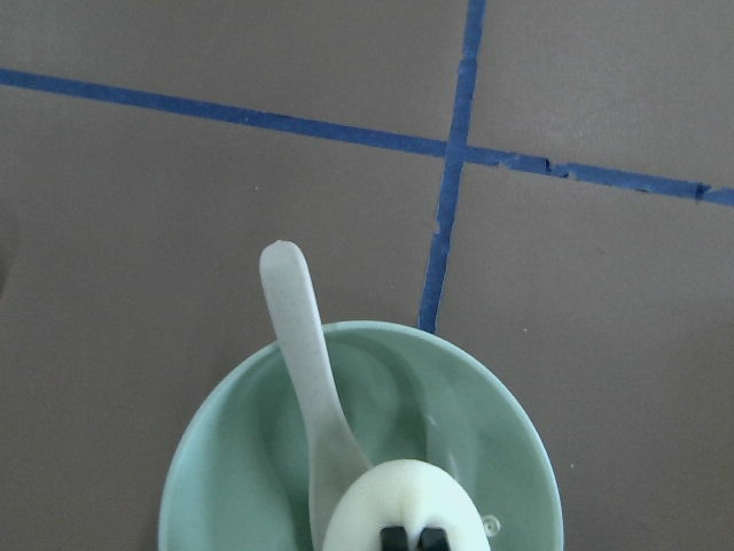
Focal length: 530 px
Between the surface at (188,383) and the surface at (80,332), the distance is 6 cm.
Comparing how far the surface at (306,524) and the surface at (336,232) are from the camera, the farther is the surface at (336,232).
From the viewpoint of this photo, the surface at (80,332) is 25 cm away.
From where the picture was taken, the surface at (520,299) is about 26 cm away.
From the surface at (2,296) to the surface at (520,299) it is 25 cm.
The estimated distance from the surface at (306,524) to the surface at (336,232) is 13 cm.
